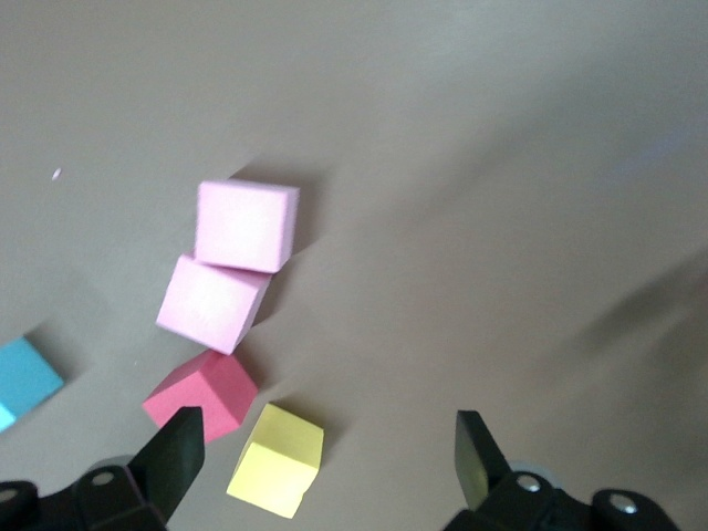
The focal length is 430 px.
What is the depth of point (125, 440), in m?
0.425
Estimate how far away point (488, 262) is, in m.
0.377
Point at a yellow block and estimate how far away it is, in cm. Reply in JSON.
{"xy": [277, 459], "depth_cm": 36.0}
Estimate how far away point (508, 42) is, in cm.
33.4
